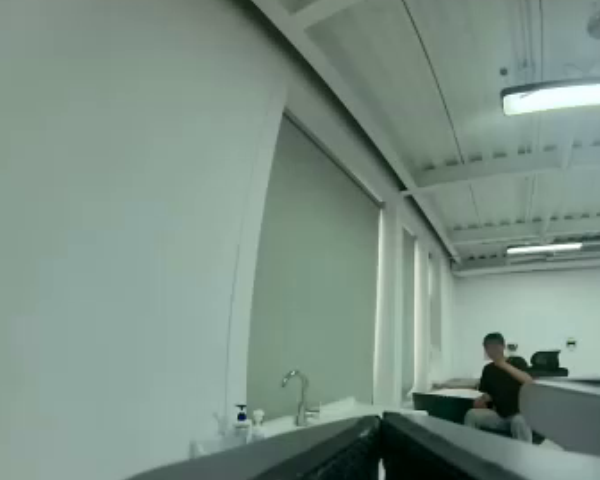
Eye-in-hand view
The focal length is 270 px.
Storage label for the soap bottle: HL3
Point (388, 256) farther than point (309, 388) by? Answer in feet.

3.0 feet

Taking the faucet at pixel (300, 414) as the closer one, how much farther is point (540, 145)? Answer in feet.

2.2 feet

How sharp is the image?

Somewhat soft and hazy

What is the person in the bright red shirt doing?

The person's shirt is black, not bright red, and they are sitting with a hand raised near their face.

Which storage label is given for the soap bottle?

HL3

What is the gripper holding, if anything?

Nothing visible

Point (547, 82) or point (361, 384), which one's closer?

point (547, 82)

